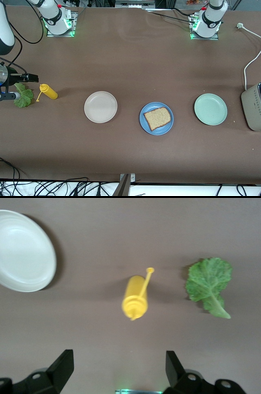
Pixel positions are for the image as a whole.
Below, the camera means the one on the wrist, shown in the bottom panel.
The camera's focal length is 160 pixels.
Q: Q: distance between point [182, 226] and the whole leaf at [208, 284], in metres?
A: approx 0.155 metres
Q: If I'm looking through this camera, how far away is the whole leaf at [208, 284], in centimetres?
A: Somewhere near 39.6 centimetres.
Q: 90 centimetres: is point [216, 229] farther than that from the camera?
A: No.
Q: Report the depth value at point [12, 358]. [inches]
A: 22.6 inches.
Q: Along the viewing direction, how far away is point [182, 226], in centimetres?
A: It's about 36.7 centimetres away.
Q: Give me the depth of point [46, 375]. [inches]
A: Roughly 4.3 inches.
